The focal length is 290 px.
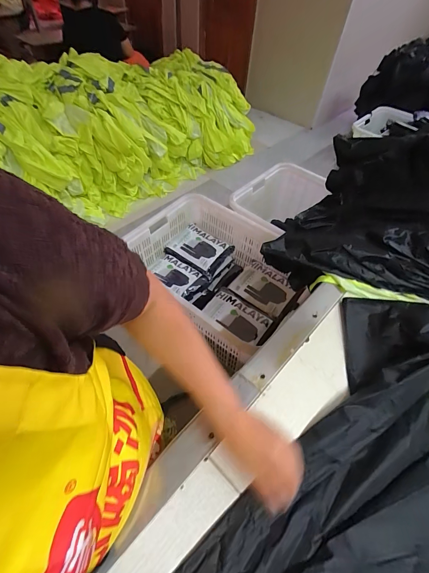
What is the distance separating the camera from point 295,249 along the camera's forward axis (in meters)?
0.694

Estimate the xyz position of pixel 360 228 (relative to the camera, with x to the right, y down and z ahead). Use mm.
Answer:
(329, -133, 658)

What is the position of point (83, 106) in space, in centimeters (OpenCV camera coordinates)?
(-73.9, -101.5, 154.4)

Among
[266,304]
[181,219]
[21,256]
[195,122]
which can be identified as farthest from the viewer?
[195,122]

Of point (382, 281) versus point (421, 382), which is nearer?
point (421, 382)

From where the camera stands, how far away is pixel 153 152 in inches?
72.12

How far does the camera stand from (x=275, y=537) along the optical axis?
0.385 m

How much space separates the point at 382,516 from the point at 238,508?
17.9 centimetres

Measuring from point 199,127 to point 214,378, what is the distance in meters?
2.079

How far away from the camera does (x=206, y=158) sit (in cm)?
223.4

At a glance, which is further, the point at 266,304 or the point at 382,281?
the point at 266,304

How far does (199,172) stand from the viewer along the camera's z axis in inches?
87.31

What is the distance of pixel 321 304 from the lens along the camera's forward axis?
1.980 ft

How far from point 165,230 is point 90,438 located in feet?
4.291

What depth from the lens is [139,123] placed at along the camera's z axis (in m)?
1.814

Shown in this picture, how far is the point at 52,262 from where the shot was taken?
0.611ft

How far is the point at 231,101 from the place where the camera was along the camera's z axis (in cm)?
222.7

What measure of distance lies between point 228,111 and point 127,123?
962 millimetres

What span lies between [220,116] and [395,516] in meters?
2.384

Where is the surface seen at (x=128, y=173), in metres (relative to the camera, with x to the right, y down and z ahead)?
(-0.561, -0.740, 1.813)

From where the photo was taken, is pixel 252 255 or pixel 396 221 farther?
pixel 252 255

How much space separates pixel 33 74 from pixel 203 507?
2.180 m

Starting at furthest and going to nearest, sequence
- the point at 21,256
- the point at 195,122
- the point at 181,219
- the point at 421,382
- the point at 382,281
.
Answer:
1. the point at 195,122
2. the point at 181,219
3. the point at 382,281
4. the point at 421,382
5. the point at 21,256
